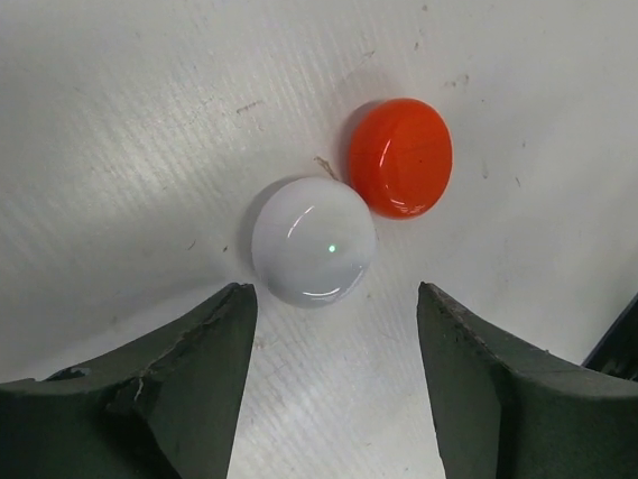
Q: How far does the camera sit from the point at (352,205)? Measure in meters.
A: That's 0.163 meters.
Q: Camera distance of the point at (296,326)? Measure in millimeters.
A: Looks like 180 millimeters.
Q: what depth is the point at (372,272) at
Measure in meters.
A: 0.197 meters from the camera.
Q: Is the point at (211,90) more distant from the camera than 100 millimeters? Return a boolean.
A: true
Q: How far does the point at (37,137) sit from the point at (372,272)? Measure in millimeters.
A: Roughly 133 millimeters in a straight line.
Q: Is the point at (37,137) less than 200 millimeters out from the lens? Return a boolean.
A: true
